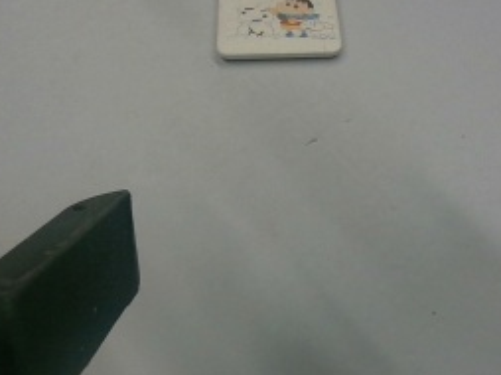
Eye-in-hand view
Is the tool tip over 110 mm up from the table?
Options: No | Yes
No
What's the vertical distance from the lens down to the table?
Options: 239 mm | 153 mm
153 mm
